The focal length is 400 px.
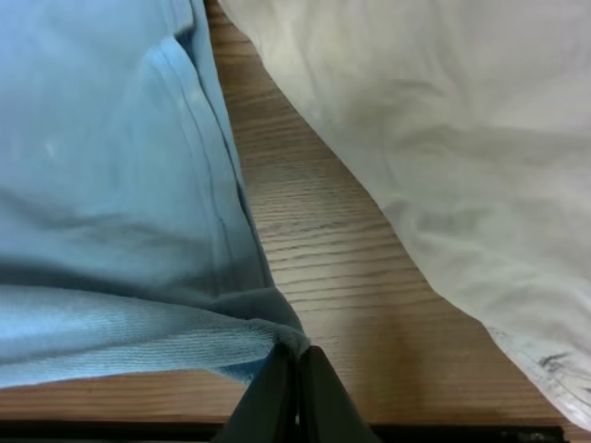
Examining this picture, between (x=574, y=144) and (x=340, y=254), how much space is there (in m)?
0.15

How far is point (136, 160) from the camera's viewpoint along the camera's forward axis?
230 mm

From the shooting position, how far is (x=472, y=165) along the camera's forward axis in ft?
0.68

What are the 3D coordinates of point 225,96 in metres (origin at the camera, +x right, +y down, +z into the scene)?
(-0.043, -0.078, 0.248)

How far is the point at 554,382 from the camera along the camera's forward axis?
0.853 feet

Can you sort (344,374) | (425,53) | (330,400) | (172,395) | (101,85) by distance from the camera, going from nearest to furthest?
(330,400) → (425,53) → (101,85) → (344,374) → (172,395)

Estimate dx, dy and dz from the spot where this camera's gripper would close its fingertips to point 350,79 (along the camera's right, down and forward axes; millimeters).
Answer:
(30, -111, 120)

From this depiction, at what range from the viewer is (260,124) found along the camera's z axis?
0.832 ft

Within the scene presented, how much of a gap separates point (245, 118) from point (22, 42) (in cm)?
13.3

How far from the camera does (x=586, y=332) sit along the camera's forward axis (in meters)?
0.24

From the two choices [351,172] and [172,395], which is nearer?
[351,172]

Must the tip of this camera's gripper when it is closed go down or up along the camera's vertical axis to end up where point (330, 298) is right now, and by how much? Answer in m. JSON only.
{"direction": "down", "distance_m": 0.024}

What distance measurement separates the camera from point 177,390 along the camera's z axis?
1.187ft

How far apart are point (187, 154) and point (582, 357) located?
0.27 metres

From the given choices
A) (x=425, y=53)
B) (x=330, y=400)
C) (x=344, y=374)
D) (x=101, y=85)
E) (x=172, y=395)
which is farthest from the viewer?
(x=172, y=395)

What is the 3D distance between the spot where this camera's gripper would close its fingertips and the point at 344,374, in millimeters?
262

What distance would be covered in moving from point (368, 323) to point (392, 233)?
0.260 ft

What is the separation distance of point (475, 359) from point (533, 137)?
0.19m

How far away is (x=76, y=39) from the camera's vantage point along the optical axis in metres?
0.22

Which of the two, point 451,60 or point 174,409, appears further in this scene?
point 174,409

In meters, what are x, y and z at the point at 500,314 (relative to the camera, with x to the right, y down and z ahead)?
(0.126, 0.057, 0.245)

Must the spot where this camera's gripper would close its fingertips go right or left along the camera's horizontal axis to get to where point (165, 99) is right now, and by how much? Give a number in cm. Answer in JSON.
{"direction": "left", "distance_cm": 7.2}

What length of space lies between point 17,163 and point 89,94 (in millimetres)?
65

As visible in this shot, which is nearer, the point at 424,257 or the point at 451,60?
the point at 451,60

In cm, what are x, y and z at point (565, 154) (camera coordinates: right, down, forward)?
(14.5, -3.6, 21.2)

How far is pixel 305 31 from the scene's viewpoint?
0.21 metres

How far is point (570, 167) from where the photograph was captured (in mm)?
212
